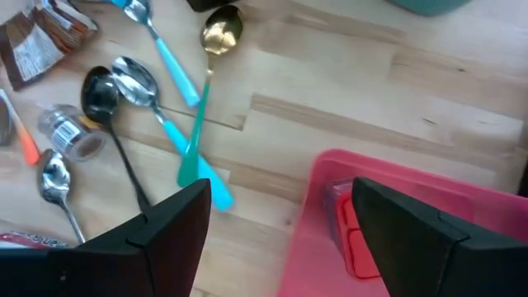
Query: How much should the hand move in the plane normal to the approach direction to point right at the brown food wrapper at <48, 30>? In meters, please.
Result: 0.236 m to the left, then 0.073 m up
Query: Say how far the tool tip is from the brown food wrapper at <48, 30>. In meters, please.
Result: ~0.324 m
